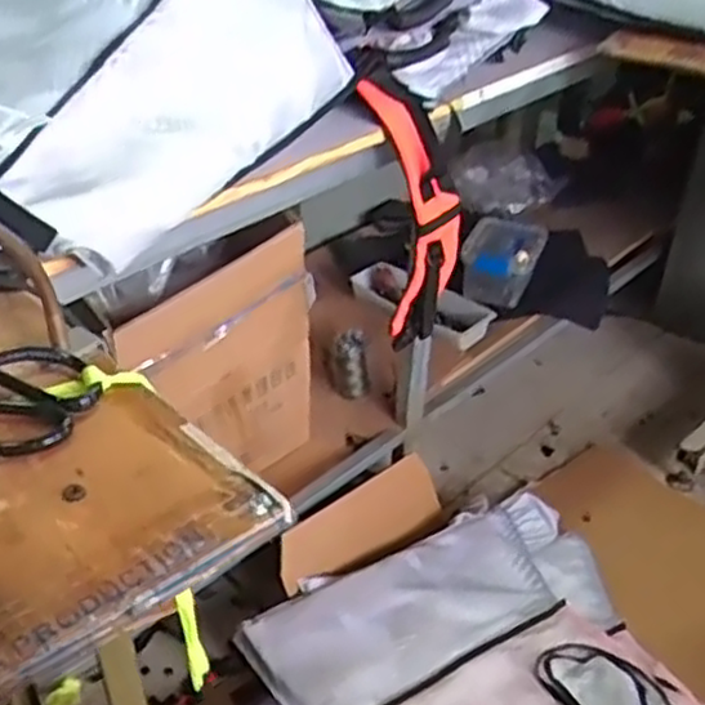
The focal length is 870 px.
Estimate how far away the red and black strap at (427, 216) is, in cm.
115.3
